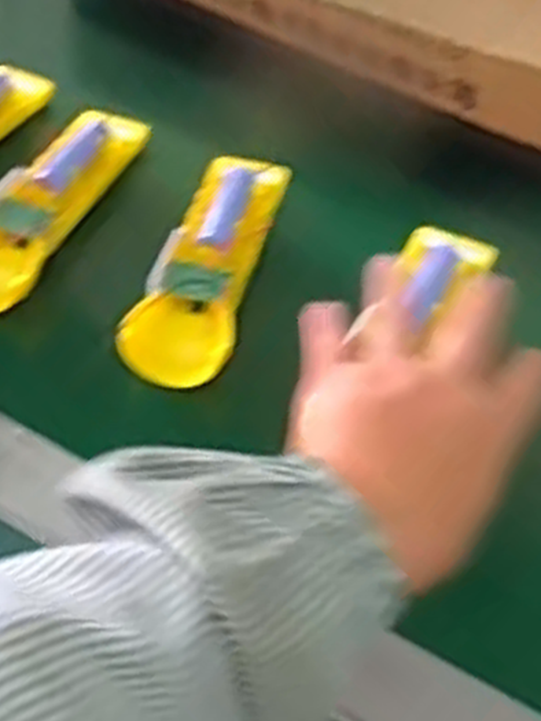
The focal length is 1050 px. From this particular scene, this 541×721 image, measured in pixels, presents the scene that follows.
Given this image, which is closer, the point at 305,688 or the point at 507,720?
the point at 305,688

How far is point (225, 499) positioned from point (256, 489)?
1.4 cm

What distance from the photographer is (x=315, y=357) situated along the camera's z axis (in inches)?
16.52

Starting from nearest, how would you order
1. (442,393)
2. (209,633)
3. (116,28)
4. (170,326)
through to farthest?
(209,633)
(442,393)
(170,326)
(116,28)

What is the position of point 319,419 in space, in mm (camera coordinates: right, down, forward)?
(18, 22, 393)

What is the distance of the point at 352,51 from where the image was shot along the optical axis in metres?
0.636

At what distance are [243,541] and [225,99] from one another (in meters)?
0.621

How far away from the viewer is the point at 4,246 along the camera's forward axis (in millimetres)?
558

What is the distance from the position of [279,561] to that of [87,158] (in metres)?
0.340

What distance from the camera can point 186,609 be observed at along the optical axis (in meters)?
0.311

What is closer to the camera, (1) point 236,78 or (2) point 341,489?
(2) point 341,489

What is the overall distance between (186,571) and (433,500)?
10.4 centimetres

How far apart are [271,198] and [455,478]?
0.258 m

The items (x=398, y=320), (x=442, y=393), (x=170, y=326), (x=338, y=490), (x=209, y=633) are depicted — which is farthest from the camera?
(x=170, y=326)

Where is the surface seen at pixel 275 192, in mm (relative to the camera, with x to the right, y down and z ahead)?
(3, -96, 598)

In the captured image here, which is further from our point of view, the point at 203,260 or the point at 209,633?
the point at 203,260

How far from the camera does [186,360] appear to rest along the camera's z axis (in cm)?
50.7

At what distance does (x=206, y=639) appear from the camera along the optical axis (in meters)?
0.315

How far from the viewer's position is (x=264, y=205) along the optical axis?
1.929 ft

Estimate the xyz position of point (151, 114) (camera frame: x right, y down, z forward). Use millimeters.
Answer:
(-101, -208, 878)

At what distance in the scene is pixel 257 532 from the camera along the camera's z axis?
1.076 feet

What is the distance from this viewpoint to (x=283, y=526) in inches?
13.10

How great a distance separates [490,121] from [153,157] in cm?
37.1
